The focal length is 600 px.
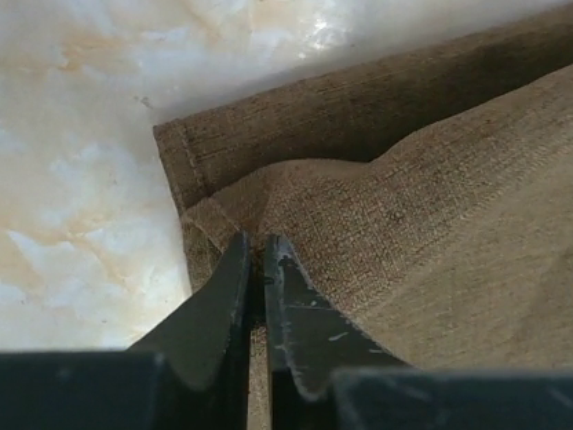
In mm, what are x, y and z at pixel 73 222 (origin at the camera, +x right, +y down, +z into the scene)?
(-68, 2, 186)

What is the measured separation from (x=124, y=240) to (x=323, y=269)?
0.222 ft

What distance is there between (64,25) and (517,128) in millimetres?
140

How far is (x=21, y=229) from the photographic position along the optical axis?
0.181 metres

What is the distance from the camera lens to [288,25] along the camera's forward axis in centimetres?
18.0

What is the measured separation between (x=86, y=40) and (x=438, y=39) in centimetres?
11.5

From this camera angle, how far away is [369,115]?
0.199 meters

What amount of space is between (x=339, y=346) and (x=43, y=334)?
5.90 inches

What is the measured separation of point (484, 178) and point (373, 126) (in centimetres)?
4.0

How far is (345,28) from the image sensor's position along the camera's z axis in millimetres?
187

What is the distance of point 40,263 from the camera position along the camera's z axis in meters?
0.189

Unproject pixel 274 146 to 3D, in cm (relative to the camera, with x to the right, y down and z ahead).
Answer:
(-0.4, -2.2, 19.3)

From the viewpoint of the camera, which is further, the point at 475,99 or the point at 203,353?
the point at 475,99

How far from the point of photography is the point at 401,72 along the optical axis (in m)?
0.195

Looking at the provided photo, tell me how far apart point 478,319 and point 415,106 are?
10.3 centimetres

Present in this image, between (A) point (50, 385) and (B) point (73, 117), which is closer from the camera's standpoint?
(A) point (50, 385)

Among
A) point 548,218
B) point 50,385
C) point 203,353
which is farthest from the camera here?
point 548,218

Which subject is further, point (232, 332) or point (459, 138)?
point (459, 138)

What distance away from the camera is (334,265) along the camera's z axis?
0.575 feet

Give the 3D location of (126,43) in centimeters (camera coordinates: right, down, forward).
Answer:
(-4.6, -4.9, 16.6)

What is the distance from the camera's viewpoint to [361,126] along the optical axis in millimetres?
200

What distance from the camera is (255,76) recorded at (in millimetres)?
184

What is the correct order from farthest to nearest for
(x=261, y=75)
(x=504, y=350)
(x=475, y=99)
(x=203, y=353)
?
(x=504, y=350) → (x=475, y=99) → (x=261, y=75) → (x=203, y=353)
